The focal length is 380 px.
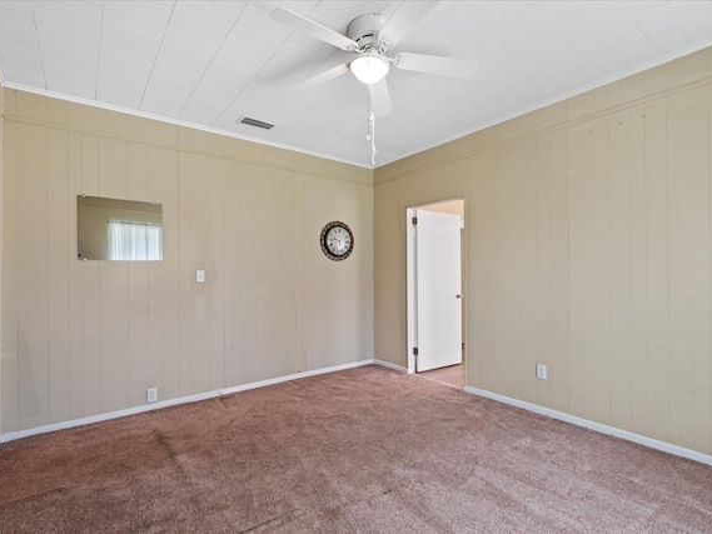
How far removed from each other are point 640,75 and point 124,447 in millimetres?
4482

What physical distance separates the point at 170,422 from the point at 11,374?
1.18m

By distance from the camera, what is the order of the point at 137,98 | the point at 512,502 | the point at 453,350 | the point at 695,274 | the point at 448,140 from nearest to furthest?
the point at 512,502 < the point at 695,274 < the point at 137,98 < the point at 448,140 < the point at 453,350

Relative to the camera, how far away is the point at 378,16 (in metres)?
2.04

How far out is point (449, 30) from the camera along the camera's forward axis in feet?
7.29

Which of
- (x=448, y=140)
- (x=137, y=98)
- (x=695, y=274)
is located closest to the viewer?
(x=695, y=274)

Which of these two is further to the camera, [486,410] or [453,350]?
[453,350]

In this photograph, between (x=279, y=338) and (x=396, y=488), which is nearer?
(x=396, y=488)

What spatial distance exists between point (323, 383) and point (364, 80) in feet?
10.2

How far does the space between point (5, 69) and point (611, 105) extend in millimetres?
4315

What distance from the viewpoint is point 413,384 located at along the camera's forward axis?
4.16 meters

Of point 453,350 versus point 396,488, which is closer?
point 396,488

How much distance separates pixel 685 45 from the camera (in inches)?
95.7

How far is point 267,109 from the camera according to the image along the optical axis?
3.34 meters

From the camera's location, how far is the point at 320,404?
355 centimetres

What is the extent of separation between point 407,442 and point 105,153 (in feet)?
11.1

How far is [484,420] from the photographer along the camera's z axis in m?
3.14

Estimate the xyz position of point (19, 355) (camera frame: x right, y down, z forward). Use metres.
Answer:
(-2.52, 0.67, 2.88)

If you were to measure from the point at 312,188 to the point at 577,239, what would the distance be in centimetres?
282

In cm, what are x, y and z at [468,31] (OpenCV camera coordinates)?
(66, -137, 224)

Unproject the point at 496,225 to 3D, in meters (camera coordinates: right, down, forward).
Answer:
(1.33, -0.39, 3.66)

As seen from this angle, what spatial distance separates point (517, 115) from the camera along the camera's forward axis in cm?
344

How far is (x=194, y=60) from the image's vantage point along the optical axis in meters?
2.56
